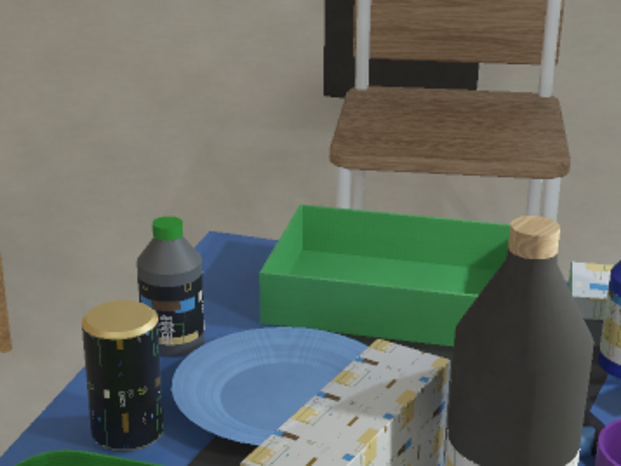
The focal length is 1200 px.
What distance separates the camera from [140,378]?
102.6 centimetres

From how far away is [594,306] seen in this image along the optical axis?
4.192 feet

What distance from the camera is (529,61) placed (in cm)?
250.3

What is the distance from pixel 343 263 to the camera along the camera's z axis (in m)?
1.40

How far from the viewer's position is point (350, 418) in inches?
29.86

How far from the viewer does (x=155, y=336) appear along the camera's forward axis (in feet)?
3.38

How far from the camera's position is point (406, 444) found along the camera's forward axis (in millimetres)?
789

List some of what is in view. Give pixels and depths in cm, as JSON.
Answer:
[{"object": "bottle", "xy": [173, 287], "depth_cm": 117.3}]
